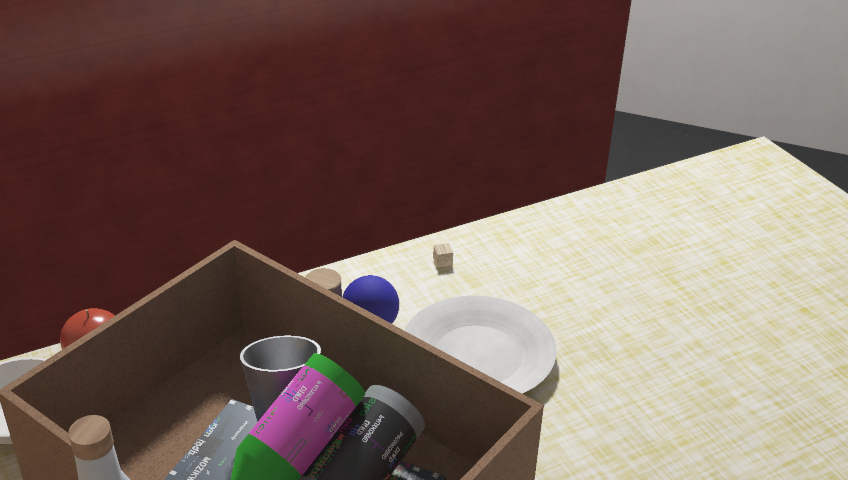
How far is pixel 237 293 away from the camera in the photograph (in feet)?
3.963

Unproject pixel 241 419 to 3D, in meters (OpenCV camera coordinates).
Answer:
(-0.184, 0.181, 1.089)

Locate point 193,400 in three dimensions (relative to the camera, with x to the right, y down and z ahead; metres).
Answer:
(-0.244, 0.170, 1.145)

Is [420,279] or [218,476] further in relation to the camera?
[420,279]

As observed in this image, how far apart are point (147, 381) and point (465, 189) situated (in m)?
0.869

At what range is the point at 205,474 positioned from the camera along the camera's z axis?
1.031 m

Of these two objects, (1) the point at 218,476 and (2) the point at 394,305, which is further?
(2) the point at 394,305

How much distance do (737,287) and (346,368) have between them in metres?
0.505

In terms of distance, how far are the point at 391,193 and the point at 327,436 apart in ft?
2.939

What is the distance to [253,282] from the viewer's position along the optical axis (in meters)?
1.181

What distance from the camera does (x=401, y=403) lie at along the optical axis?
3.241 feet

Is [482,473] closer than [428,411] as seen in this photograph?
Yes

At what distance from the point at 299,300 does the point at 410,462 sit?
0.678 feet

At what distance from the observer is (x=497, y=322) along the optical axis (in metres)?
1.251

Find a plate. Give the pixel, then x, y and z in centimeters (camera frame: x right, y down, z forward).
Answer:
(489, 338), at (7.5, 11.2, 123.3)

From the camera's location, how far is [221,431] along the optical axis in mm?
1075

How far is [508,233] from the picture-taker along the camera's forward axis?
1.404 meters

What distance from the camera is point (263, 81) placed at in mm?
1581
